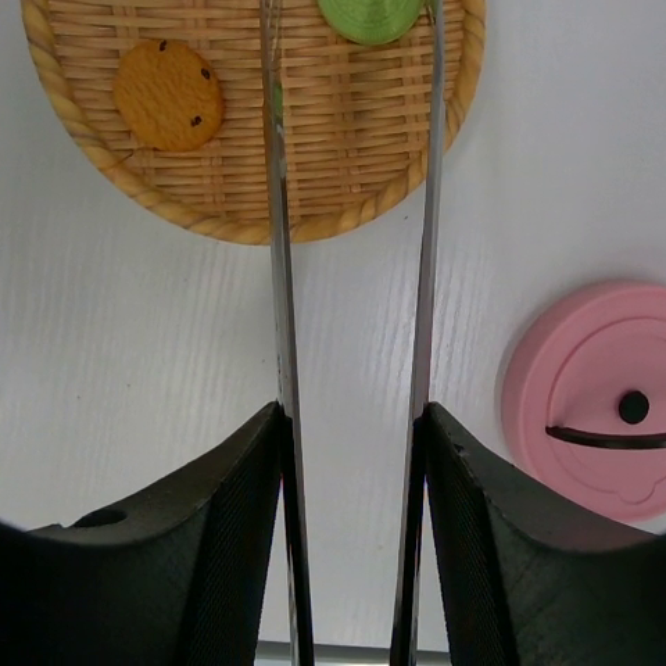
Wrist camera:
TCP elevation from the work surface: 10.9 cm
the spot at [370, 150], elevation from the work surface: 1.5 cm
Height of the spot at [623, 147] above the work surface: 0.0 cm
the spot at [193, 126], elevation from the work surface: 1.8 cm
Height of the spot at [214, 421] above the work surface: 0.0 cm
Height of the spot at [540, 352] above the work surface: 1.8 cm
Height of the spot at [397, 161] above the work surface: 1.8 cm
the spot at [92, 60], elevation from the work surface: 1.6 cm
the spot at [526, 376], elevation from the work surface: 1.7 cm
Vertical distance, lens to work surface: 25.2 cm
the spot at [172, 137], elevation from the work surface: 1.9 cm
